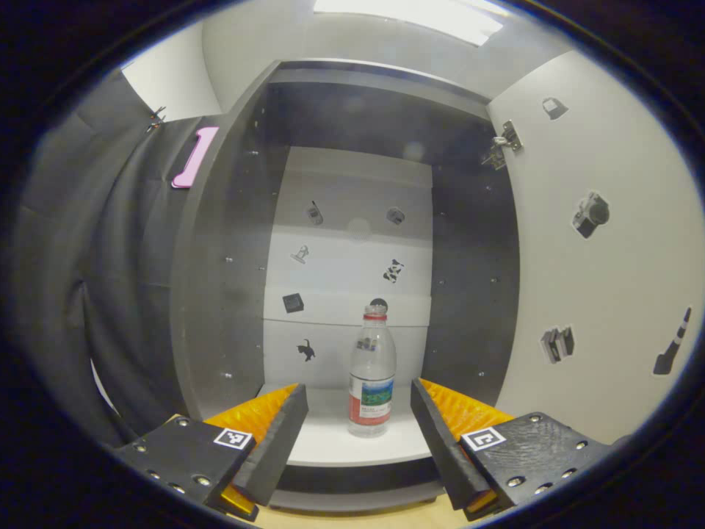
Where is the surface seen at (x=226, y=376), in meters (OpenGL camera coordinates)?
(-0.168, -0.167, -0.246)

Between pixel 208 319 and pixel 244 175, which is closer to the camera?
pixel 208 319

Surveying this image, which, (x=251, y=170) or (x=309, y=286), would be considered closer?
(x=251, y=170)

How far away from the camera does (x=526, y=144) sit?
20.4 cm

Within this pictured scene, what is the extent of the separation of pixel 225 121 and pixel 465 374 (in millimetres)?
543

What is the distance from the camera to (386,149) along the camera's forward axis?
0.499m

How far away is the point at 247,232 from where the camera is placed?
33.1cm

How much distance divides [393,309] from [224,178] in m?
0.431

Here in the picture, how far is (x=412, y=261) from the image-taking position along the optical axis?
0.523 metres

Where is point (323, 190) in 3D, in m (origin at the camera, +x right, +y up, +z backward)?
(-0.067, 0.193, -0.514)

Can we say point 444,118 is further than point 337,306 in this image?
No

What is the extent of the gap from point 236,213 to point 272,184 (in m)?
0.180

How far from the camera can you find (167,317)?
1.776ft

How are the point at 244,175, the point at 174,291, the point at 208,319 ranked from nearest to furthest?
the point at 174,291 → the point at 208,319 → the point at 244,175

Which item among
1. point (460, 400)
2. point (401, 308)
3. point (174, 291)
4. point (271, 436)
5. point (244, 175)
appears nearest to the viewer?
point (271, 436)

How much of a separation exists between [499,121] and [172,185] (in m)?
0.947

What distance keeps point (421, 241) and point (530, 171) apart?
336mm

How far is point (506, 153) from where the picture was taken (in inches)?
9.92

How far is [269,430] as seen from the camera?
83 mm

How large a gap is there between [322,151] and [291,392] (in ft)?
1.879

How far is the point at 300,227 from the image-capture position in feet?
1.630

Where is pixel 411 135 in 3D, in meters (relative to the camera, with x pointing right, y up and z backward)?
(0.121, 0.306, -0.411)

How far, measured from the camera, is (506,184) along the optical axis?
0.268 meters
